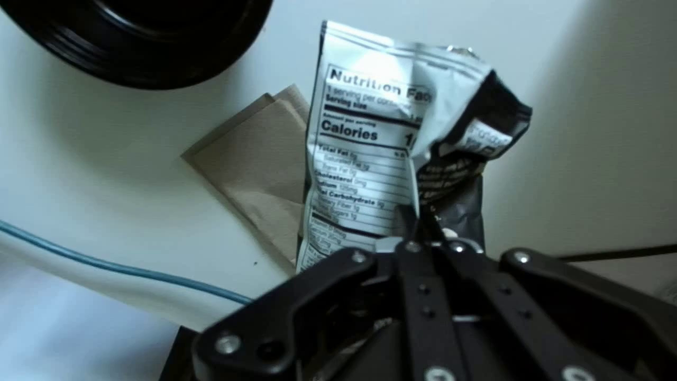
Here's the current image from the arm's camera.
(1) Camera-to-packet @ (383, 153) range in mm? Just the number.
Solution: 154
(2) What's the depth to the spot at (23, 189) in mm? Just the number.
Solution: 360
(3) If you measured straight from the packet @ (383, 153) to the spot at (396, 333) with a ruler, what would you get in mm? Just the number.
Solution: 80
